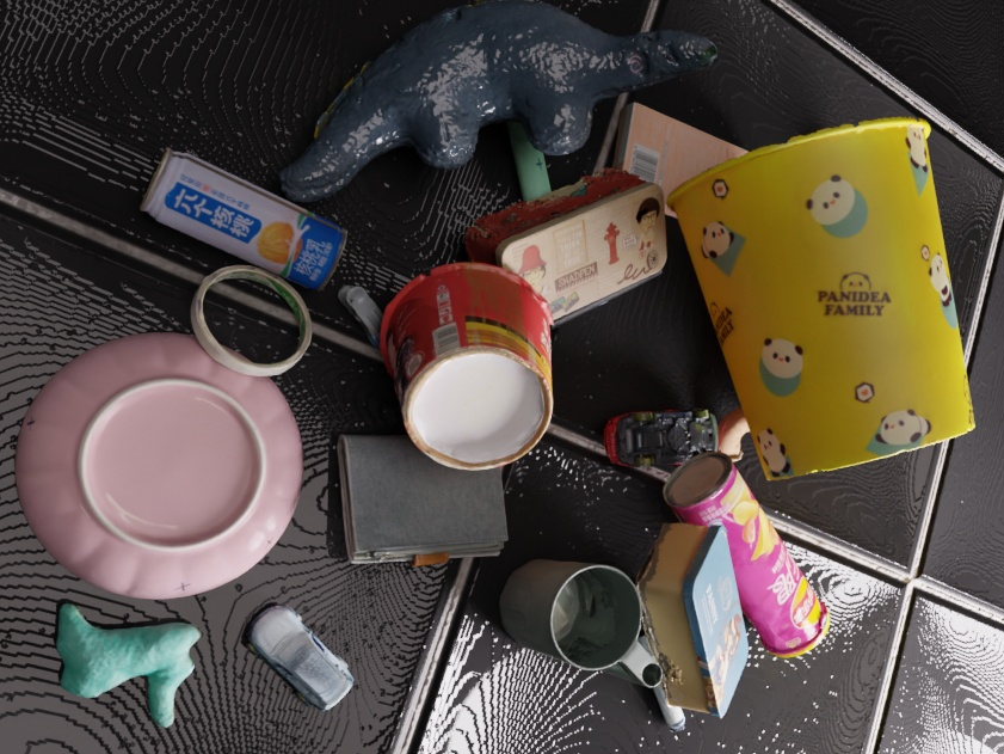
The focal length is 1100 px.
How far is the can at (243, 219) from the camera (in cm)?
80.3
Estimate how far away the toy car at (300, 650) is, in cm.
82.6
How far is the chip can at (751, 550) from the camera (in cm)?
100.5
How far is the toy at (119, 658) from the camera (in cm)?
76.6
